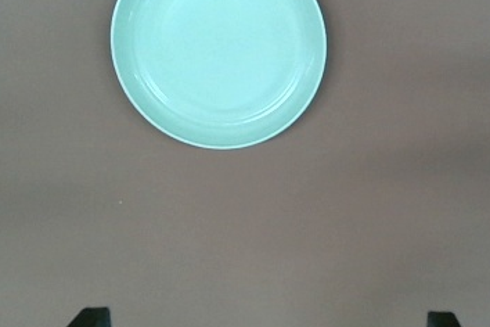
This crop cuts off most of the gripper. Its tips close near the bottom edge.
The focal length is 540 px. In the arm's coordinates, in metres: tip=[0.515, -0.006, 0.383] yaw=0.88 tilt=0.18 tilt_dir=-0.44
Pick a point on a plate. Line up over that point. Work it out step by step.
Plate: at (218, 25)
Where the gripper would land: (276, 78)
Error right in the image ≈ -0.054 m
Error up in the image ≈ 0.053 m
Image right, in the arm's axes = (cos(yaw), sin(yaw)) = (cos(0.88), sin(0.88)) = (0.637, 0.771)
Image up, in the arm's axes = (-sin(yaw), cos(yaw)) = (-0.771, 0.637)
Move = error right × image right + error up × image up = -0.054 × (0.637, 0.771) + 0.053 × (-0.771, 0.637) = (-0.075, -0.008) m
Goal = tip + move = (0.515, -0.006) + (-0.075, -0.008) = (0.440, -0.014) m
Distance to move = √((-0.075)² + (-0.008)²) = 0.075 m
Lined up before moving (within 0.02 m)? 0.075 ≥ 0.02, so no
